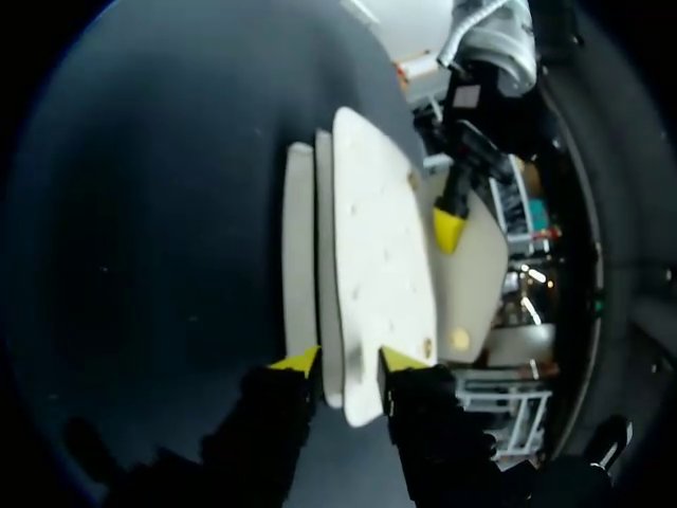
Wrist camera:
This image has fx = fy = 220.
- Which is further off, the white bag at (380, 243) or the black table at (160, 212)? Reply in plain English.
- It would be the white bag.
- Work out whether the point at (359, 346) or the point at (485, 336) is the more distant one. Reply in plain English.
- Farther: the point at (485, 336)
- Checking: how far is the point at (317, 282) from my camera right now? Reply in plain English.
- I'd estimate 15.3 cm.
